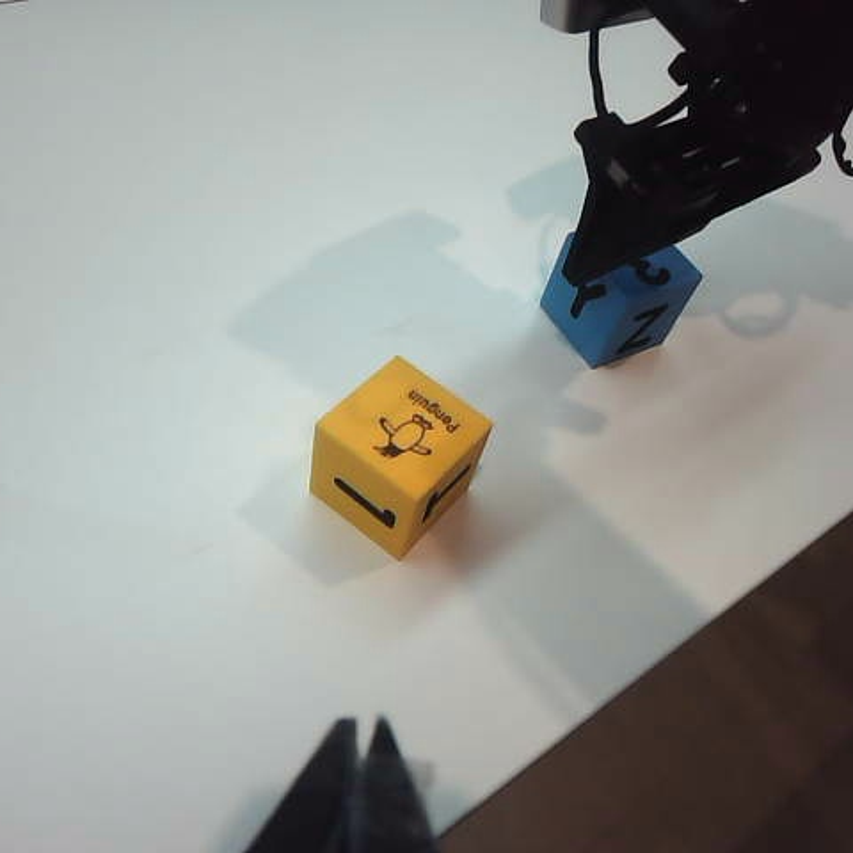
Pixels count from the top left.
Input: Where's the blue block at (626, 310) relative to the claw, left or right?
Output: Right.
Input: If the end effector travels 20 centimetres straight along where it's pointed, does it stop short of the blue block at (626, 310)?
Output: Yep.
